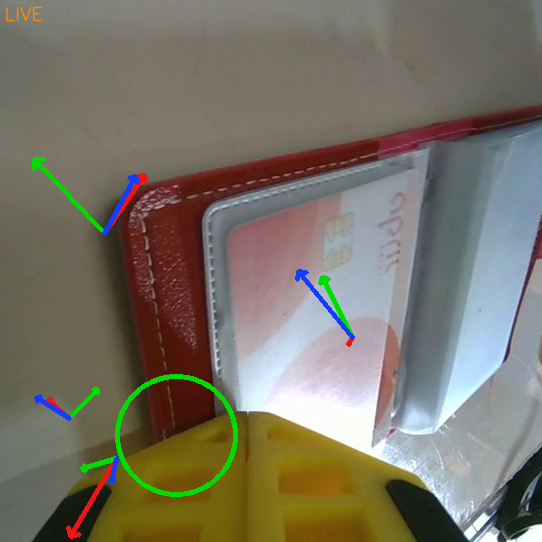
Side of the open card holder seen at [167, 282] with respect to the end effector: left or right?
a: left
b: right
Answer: a
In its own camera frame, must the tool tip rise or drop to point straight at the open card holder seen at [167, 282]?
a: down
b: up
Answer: b
